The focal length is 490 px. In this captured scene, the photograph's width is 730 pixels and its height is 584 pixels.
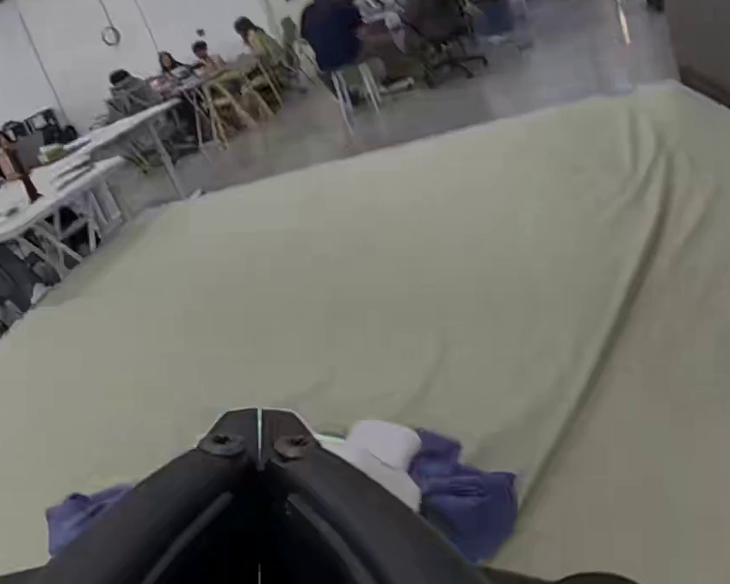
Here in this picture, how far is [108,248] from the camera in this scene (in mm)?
1536

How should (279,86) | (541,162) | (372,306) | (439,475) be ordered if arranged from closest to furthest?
(439,475) < (372,306) < (541,162) < (279,86)

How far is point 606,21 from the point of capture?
4.473 metres

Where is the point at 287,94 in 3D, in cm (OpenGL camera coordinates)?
(-94.7, 254.5, -590.7)

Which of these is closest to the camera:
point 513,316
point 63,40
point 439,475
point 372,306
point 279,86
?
point 439,475

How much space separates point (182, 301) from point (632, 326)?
0.883m

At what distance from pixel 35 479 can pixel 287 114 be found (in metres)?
5.000

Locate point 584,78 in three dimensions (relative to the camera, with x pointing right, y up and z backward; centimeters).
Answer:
(168.0, 144.7, -317.2)

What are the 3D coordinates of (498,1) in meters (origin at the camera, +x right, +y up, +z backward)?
(1.802, 3.418, -5.202)

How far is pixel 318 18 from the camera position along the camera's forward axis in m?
3.491

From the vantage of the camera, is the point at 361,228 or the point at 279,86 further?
the point at 279,86

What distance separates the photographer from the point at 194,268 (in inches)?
46.56

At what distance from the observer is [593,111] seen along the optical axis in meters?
1.215

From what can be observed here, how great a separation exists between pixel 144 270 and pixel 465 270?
0.895m

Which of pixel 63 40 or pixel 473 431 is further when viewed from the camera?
pixel 63 40

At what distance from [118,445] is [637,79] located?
350.9cm

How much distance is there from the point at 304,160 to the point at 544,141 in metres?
2.586

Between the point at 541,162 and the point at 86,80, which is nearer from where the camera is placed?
the point at 541,162

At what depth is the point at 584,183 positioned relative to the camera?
936 millimetres

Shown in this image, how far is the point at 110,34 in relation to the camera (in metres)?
6.661

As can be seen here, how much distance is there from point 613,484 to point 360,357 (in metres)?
0.400

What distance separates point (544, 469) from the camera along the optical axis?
49.4 cm

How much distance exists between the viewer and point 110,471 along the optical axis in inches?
25.47
